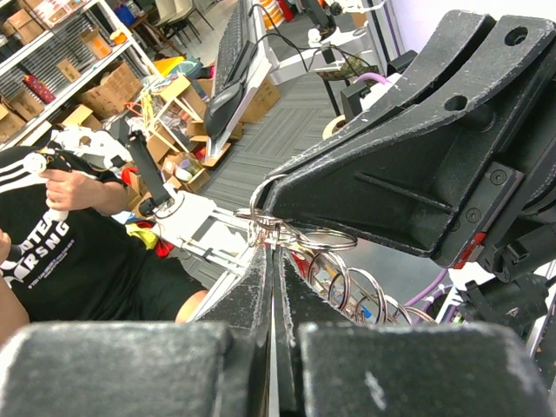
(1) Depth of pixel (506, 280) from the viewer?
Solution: 11.1 inches.
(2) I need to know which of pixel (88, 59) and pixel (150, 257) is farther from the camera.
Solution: Pixel (88, 59).
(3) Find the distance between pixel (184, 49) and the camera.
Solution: 186.5 inches.
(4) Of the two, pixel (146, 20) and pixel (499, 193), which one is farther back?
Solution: Pixel (146, 20).
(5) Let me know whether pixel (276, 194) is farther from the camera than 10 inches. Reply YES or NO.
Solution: NO.
